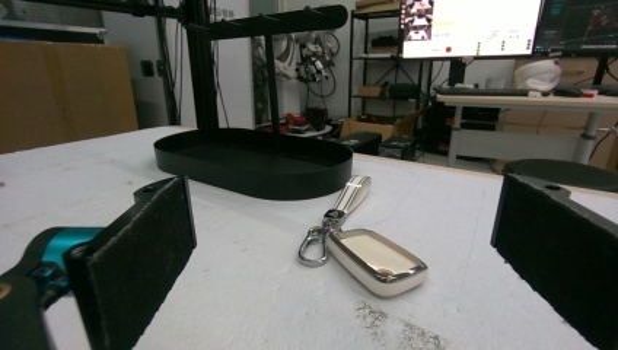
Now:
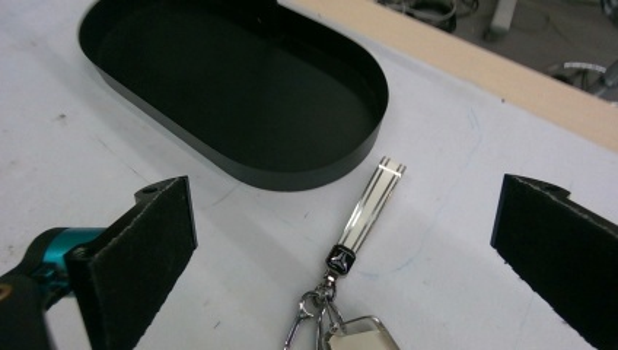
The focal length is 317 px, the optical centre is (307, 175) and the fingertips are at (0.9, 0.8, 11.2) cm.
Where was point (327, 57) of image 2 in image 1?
[311, 158]
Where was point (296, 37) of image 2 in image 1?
[291, 152]
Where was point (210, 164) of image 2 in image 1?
[237, 193]
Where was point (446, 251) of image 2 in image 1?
[409, 215]
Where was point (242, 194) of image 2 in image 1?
[260, 202]
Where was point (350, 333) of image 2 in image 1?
[348, 236]
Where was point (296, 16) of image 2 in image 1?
[291, 138]
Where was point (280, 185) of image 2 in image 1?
[287, 196]
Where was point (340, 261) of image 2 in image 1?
[334, 214]
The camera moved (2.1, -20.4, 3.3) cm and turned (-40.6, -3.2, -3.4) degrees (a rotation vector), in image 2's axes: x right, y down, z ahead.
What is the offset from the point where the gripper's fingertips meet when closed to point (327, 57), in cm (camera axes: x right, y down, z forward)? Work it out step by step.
Match in image 1: (311, 158)
Lens distortion: small
With the camera's turn undone = (311, 158) rotated by (40.6, 3.2, 3.4) degrees = (345, -127)
Shift in y = -127 − 57 = -184 px
Pixels from centre = -127 − 175 = -302 px
Depth = (focal length × move down − pixels from centre × move ahead) / shift = (317 × (-20.4) − (-302) × 3.3) / (-184) = (-6466.8 − (-996.6)) / (-184) = -5470.2 / (-184) = 29.7 cm
Right of the camera = (x − centre x) × depth / focal length = (327 − 307) × 29.7 / 317 = 1.9 cm
Down from the camera = (y − centre y) × depth / focal length = (57 − 175) × 29.7 / 317 = -11.1 cm
Offset = (right, down, depth) − fingertips = (1.9, -11.1, 29.7) − (0.9, 0.8, 11.2) = (1.0, -11.9, 18.5) cm
Would closing now pinch that exact spot? no
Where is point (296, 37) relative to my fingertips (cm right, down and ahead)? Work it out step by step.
Match in image 1: (291, 152)
Lens distortion: small
With the camera's turn undone = (291, 152) rotated by (40.6, 3.2, 3.4) degrees = (318, -140)
Shift in y = -140 − 37 = -177 px
Pixels from centre = -140 − 175 = -315 px
Depth = (focal length × move down − pixels from centre × move ahead) / shift = (317 × (-20.4) − (-315) × 3.3) / (-177) = (-6466.8 − (-1039.5)) / (-177) = -5427.3 / (-177) = 30.7 cm
Right of the camera = (x − centre x) × depth / focal length = (296 − 307) × 30.7 / 317 = -1.1 cm
Down from the camera = (y − centre y) × depth / focal length = (37 − 175) × 30.7 / 317 = -13.4 cm
Offset = (right, down, depth) − fingertips = (-1.1, -13.4, 30.7) − (0.9, 0.8, 11.2) = (-2.0, -14.2, 19.5) cm
Would closing now pinch that exact spot? no
